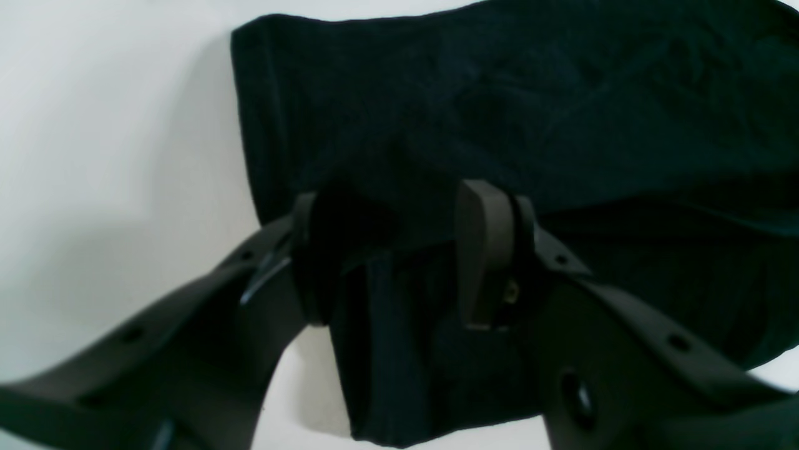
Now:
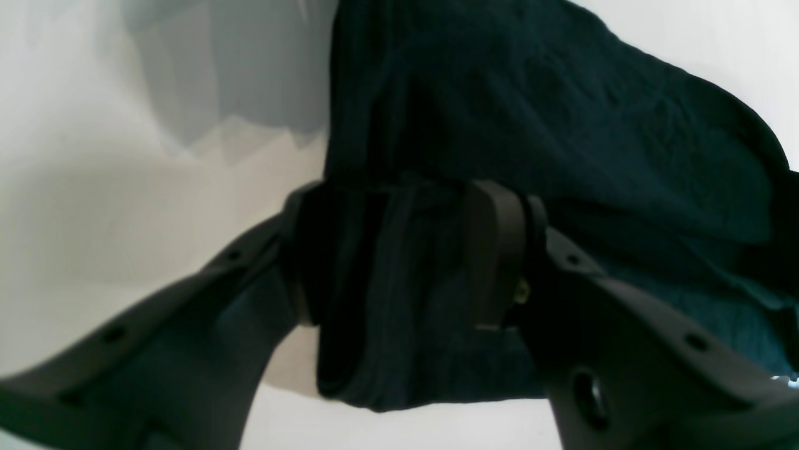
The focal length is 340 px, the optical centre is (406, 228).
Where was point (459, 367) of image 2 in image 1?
[477, 393]
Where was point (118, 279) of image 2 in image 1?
hidden
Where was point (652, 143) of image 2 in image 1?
[672, 94]
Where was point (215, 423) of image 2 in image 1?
on the gripper
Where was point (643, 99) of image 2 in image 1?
[645, 48]
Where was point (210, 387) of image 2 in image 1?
on the gripper
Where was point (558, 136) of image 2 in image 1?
[507, 162]
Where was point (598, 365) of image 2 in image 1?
on the gripper
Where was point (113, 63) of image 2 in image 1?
[146, 236]
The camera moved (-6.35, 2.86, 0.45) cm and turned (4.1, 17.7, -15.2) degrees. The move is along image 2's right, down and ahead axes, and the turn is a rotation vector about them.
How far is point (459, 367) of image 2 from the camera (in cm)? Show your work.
Match in image 1: (477, 393)
Lens distortion: small
Corrected for the turn = (477, 393) rotated by (-4.1, -17.7, 15.2) degrees = (322, 424)
Disparity in x = 322 - 459 = -137 px
Pixels from centre = 322 - 406 = -84 px
Depth = (focal length × move right - pixels from centre × move ahead) / disparity = (340 × (-6.35) - (-84) × 0.45) / (-137) = (-2159 - (-37.8)) / (-137) = -2121.2 / (-137) = 15.5 cm
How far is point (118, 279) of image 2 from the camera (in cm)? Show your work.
Match in image 1: hidden, so can't triangulate
Depth by eye ≈ 10.7 cm
